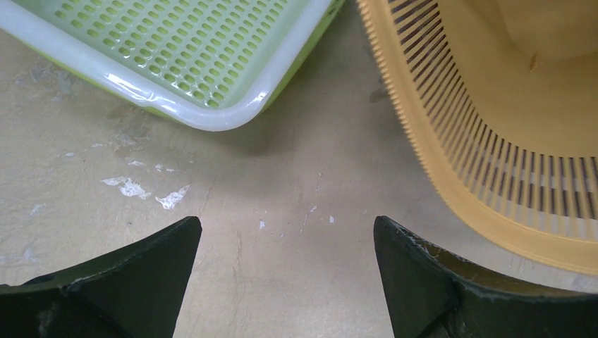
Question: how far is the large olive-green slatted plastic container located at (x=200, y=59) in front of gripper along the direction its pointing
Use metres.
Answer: 0.205 metres

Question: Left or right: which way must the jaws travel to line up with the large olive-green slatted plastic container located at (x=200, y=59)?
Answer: left

